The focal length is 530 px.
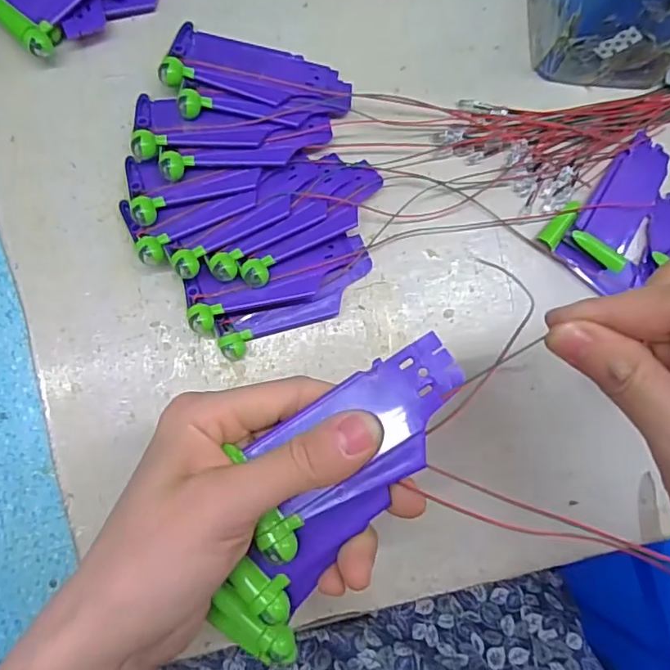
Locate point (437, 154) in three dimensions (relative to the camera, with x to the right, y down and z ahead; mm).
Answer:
(55, -101, 297)

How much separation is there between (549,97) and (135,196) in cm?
23.9

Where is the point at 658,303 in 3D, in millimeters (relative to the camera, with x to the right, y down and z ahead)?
(94, -9, 162)

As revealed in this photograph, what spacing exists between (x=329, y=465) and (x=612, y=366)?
9.4cm

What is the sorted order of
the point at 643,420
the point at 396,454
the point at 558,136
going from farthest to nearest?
the point at 558,136 → the point at 396,454 → the point at 643,420

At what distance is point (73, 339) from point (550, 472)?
0.263 m

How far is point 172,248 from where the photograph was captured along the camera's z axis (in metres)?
0.264

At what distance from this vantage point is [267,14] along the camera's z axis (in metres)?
0.295

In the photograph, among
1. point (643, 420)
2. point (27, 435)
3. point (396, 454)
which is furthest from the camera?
point (27, 435)

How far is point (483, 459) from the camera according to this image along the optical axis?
294mm

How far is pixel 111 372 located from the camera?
26.8 cm

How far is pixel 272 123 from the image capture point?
27.7 centimetres

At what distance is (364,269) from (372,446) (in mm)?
131

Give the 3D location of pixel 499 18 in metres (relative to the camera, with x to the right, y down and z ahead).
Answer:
(0.094, -0.183, 0.312)

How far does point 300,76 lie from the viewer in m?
0.288

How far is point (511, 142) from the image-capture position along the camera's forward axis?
0.982 ft

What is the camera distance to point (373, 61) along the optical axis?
300 mm

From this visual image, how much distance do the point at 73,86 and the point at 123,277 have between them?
0.109 m

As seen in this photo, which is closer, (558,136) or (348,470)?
(348,470)

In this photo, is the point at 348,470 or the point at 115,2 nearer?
the point at 348,470

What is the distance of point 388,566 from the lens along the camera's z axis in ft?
0.909

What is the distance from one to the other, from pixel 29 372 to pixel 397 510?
20.1cm
